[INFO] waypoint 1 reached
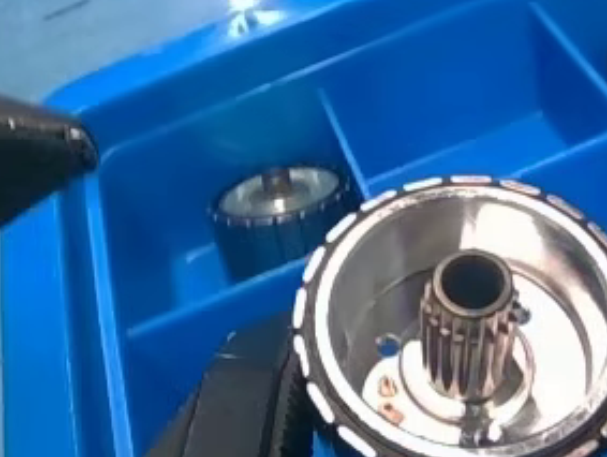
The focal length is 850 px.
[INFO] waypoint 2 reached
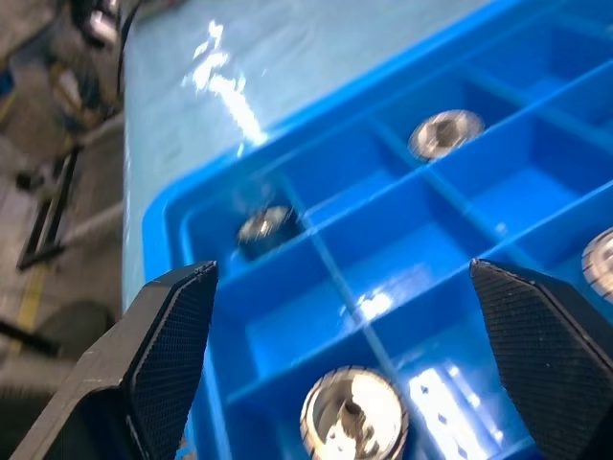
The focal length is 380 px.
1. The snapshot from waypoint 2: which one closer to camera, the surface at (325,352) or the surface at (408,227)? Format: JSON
{"result": "surface at (325,352)"}
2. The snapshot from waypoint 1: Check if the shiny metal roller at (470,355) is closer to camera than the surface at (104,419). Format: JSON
{"result": true}
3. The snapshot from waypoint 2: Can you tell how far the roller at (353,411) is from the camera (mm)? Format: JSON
{"result_mm": 128}
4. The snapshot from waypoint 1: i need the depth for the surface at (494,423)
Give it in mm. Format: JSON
{"result_mm": 82}
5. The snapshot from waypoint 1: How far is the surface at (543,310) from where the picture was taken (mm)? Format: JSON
{"result_mm": 90}
